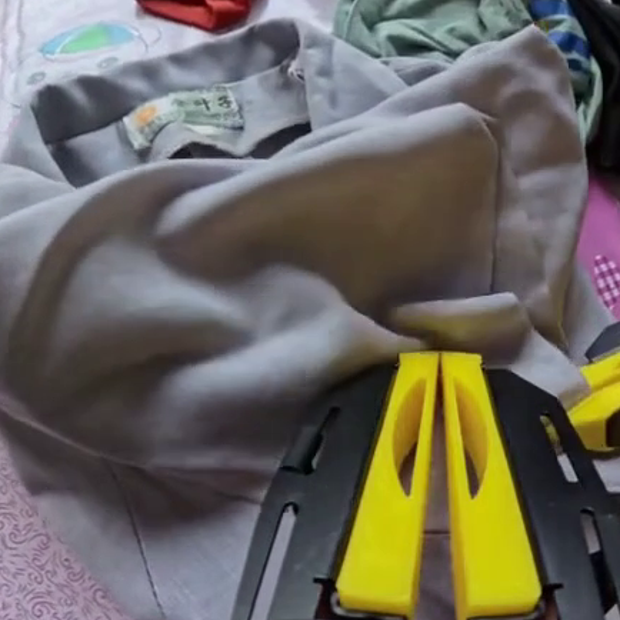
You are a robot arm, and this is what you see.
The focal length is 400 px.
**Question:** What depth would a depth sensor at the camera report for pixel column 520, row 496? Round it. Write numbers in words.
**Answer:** seven centimetres

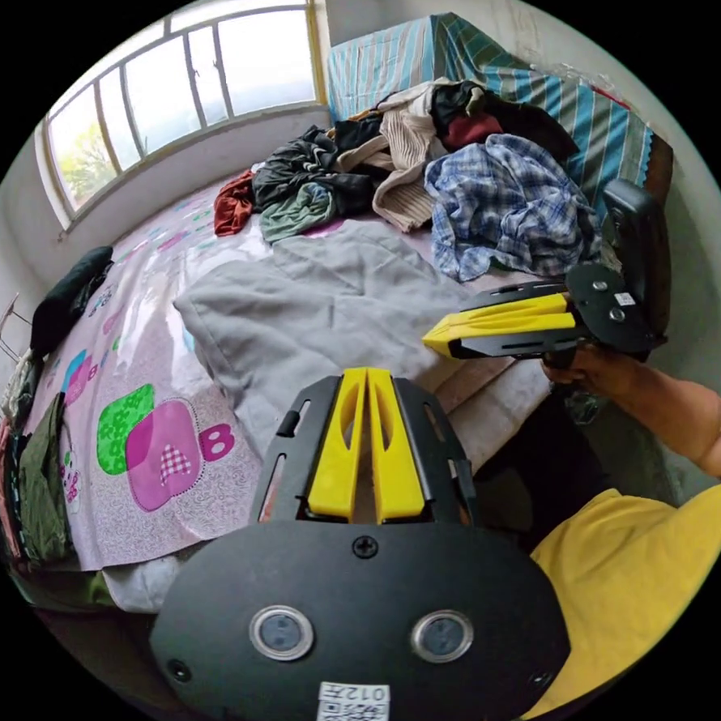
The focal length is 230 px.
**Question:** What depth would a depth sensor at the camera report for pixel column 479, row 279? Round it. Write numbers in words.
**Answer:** thirty-one centimetres

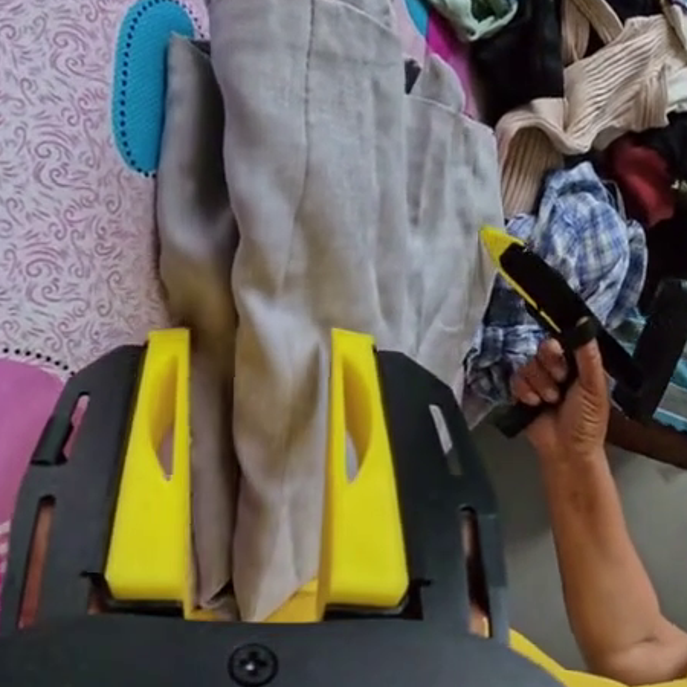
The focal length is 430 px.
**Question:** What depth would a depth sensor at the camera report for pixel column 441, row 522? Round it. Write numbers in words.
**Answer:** eight centimetres

